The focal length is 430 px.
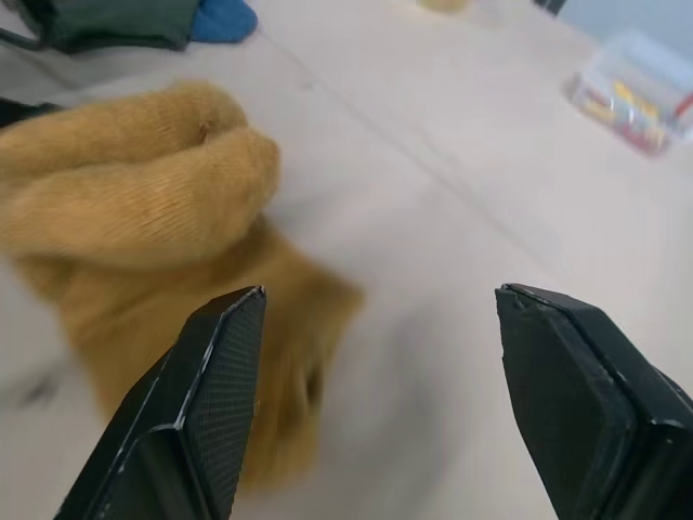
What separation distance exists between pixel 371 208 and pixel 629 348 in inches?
6.57

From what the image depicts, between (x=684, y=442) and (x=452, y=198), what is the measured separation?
8.14 inches

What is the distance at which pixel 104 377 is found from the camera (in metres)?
0.137

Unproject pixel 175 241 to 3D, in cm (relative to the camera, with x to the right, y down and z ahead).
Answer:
(-4.3, -0.5, 11.0)

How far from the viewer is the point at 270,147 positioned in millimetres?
127

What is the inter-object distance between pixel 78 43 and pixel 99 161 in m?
0.173

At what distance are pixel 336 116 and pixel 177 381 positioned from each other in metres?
0.233

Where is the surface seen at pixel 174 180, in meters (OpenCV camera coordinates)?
(-0.042, -0.020, 0.108)

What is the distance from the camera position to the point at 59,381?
0.134m

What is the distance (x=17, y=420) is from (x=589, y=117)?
448 millimetres

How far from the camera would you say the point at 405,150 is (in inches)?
10.55

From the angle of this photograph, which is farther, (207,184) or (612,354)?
(207,184)

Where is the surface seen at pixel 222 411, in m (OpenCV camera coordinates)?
(-0.019, 0.025, 0.069)

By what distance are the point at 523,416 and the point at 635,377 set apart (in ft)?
0.088

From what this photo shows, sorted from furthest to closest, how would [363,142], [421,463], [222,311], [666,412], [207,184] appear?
[363,142]
[421,463]
[207,184]
[222,311]
[666,412]

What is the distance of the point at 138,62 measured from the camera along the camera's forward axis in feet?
0.810

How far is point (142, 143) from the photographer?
0.122 m

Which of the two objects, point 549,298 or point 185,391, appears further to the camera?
point 549,298

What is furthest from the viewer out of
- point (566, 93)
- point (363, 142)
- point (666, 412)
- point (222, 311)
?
point (566, 93)

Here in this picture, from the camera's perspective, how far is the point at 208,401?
0.212 feet

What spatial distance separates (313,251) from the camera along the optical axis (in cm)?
19.3

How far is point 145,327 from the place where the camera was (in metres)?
0.148
